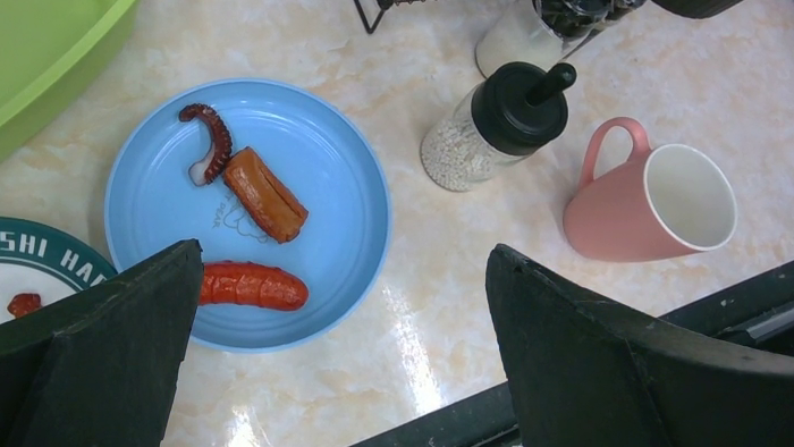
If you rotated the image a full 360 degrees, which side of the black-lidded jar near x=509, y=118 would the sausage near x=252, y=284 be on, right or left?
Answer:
left
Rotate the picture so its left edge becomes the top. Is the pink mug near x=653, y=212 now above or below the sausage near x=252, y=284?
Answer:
below
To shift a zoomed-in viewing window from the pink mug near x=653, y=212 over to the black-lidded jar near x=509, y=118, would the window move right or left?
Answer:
left
